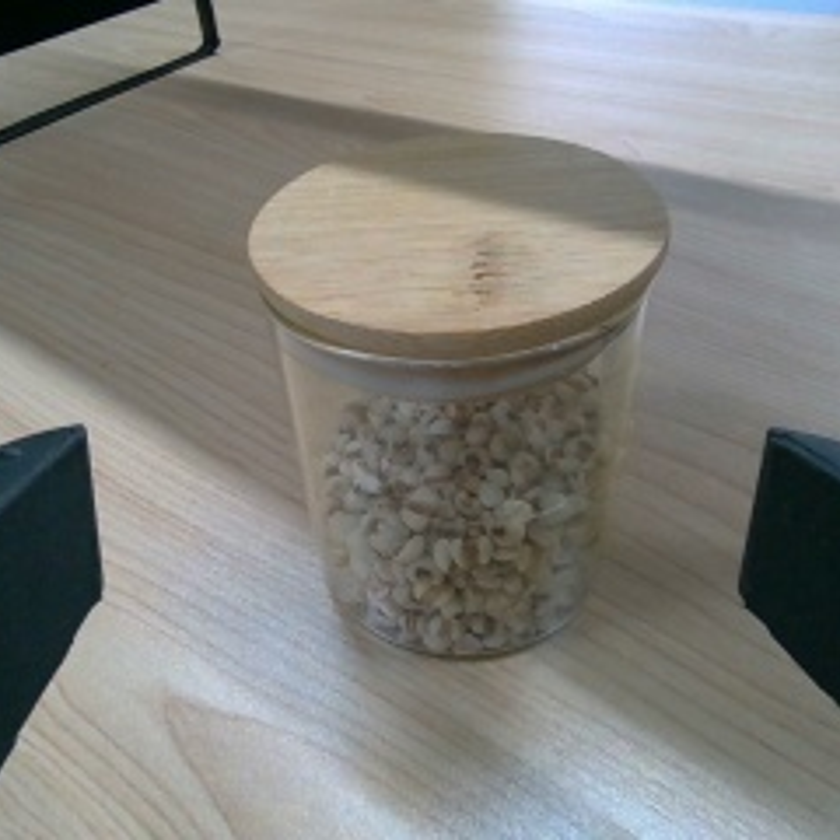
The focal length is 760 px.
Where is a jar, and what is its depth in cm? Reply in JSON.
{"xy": [460, 400], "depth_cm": 10.9}
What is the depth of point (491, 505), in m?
0.13
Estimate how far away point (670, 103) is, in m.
0.36
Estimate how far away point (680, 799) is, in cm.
13.2
